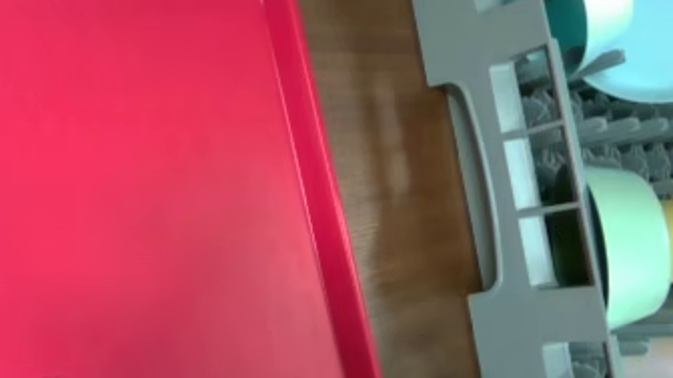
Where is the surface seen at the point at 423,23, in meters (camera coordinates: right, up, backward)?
(0.063, 0.119, -0.460)

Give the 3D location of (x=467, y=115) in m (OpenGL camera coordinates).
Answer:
(0.092, 0.052, -0.449)

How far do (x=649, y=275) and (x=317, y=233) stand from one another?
20.0cm

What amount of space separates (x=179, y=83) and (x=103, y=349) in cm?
13.6

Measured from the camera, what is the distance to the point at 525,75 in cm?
40.8

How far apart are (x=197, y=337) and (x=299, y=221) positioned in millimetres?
87

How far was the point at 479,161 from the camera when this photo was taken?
44.3cm

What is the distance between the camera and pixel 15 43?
0.30 metres

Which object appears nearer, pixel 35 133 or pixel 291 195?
pixel 35 133

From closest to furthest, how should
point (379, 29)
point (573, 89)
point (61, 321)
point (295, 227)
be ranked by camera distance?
point (61, 321) → point (295, 227) → point (379, 29) → point (573, 89)

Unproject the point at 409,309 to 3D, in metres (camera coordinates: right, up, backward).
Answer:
(0.048, -0.078, -0.420)

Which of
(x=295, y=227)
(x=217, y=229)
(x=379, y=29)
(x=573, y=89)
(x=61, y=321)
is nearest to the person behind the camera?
(x=61, y=321)

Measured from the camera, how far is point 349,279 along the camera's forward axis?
1.226 ft

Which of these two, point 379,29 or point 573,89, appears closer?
point 379,29

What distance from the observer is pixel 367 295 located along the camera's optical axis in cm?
40.1

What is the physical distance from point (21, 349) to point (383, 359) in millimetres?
202

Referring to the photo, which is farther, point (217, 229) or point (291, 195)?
point (291, 195)

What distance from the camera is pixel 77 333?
0.967ft

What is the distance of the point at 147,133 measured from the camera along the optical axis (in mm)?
329

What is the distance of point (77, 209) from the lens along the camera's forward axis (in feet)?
1.00

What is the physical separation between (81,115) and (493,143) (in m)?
0.25

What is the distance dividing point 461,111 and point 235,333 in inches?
8.83

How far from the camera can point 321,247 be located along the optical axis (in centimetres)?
37.9
